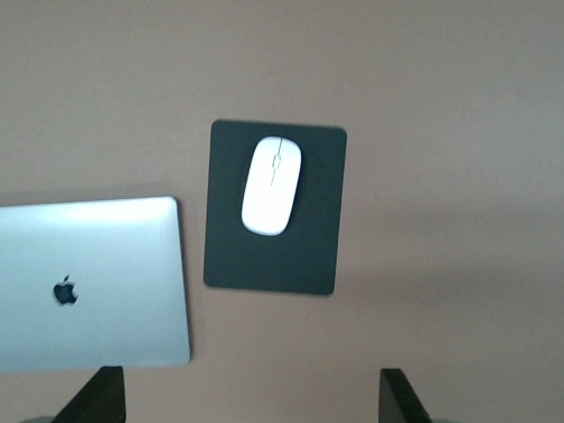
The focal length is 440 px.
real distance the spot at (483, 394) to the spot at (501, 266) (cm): 16.8
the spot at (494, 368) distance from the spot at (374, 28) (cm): 44.9
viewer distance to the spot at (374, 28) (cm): 51.9
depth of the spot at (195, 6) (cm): 52.0
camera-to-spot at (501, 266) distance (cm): 53.7
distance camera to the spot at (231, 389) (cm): 55.2
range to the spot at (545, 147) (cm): 52.7
